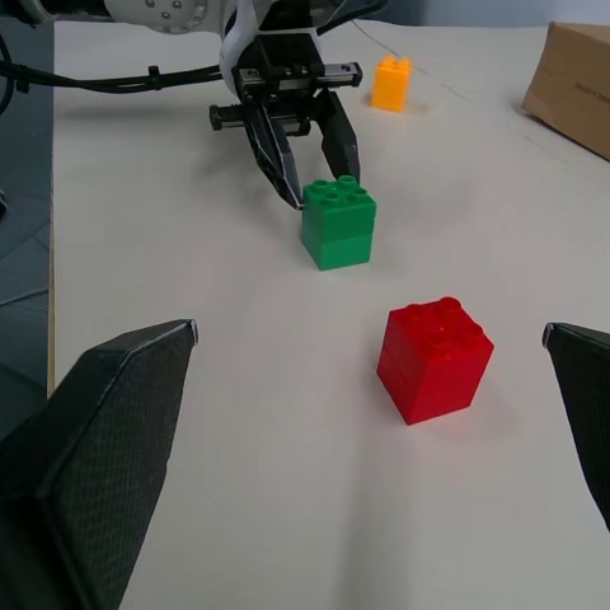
Question: Width of the red cube near (436,355) please. Roughly is fine.
Answer: 0.05 m

Question: What's the range from the camera to the red cube near (436,355)? Roughly is fine.
Answer: 0.18 m

